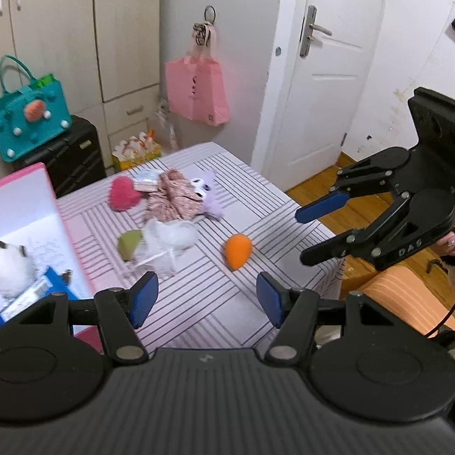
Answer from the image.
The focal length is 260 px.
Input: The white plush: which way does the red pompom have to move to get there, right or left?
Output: left
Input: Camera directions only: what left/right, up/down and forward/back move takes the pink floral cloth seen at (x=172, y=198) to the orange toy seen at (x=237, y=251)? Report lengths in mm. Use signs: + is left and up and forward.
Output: [-95, -77, -30]
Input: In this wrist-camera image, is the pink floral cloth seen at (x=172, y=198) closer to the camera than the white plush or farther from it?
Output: farther
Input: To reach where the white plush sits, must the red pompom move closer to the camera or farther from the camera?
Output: closer
